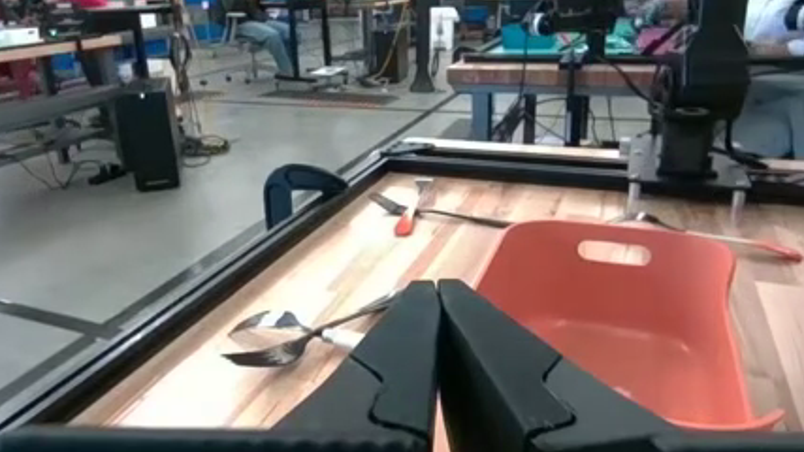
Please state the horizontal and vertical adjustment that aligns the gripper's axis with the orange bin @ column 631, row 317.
right 161 mm, down 166 mm
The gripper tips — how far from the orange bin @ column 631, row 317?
362 mm
